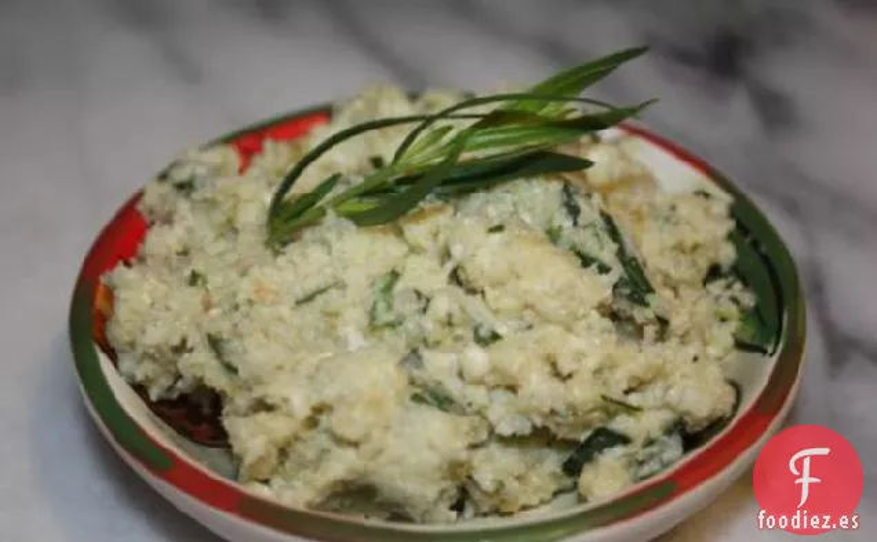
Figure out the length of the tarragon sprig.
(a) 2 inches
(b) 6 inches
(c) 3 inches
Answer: c
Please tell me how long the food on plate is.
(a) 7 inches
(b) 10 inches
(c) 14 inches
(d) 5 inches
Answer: d
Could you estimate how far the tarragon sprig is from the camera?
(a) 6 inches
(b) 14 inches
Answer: b
